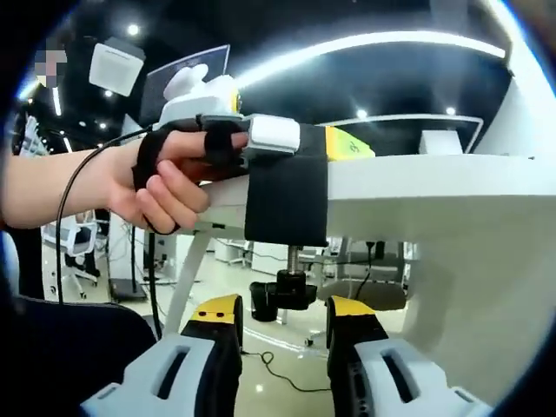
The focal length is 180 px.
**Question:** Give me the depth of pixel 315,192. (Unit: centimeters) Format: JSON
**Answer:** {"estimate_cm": 10.3}

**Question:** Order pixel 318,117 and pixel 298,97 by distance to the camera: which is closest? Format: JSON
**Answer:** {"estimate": "pixel 298,97"}

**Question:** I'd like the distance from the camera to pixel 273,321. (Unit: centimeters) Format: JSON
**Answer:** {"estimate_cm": 133.4}

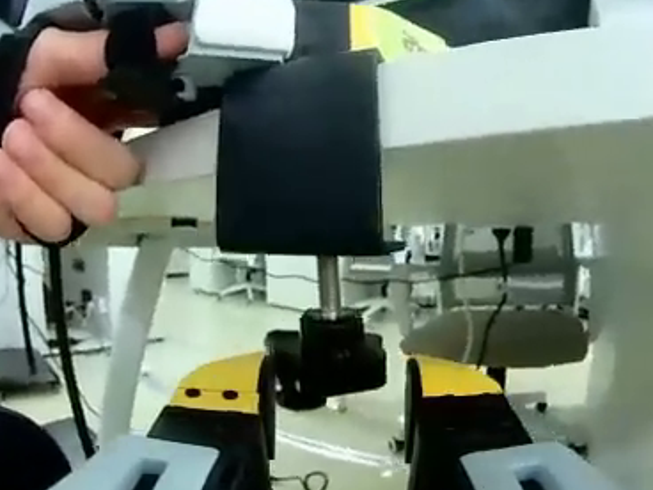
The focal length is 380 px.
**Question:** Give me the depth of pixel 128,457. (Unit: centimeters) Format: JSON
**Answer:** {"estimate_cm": 5.7}

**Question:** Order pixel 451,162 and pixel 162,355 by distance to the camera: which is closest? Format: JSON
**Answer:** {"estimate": "pixel 451,162"}

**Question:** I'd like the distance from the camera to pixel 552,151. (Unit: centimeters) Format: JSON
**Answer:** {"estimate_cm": 8.6}

